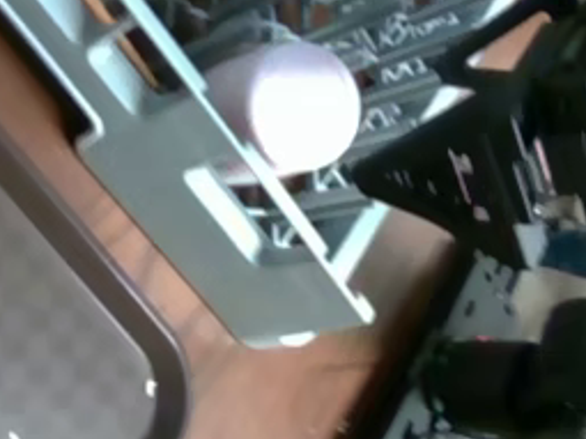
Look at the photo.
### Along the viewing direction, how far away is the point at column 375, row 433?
19.2 in

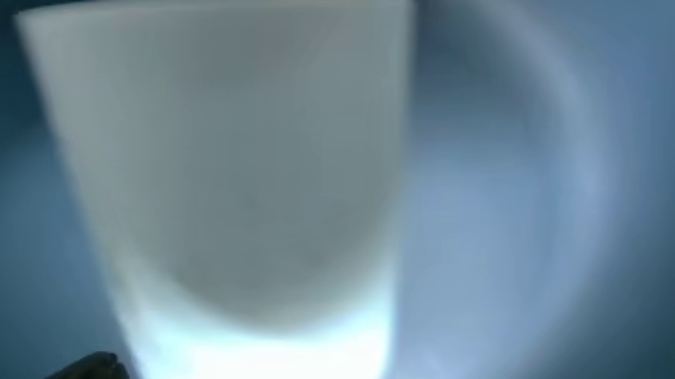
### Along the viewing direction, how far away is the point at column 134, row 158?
4.3 in

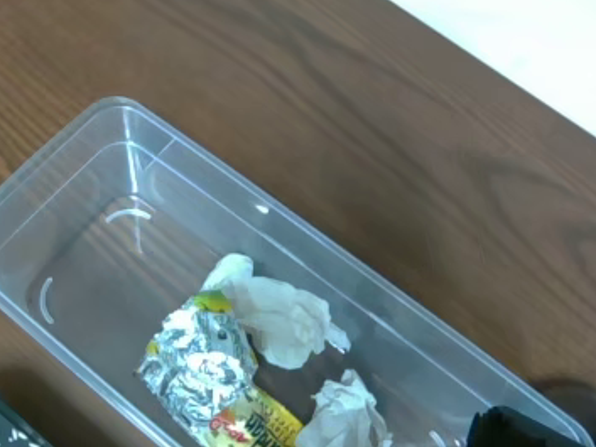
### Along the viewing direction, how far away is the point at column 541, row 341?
16.3 in

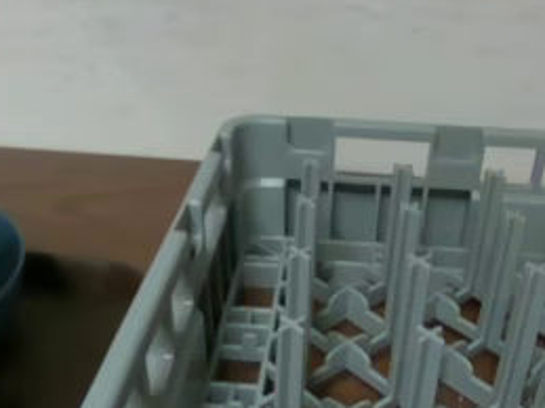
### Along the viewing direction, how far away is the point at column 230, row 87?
23.8 in

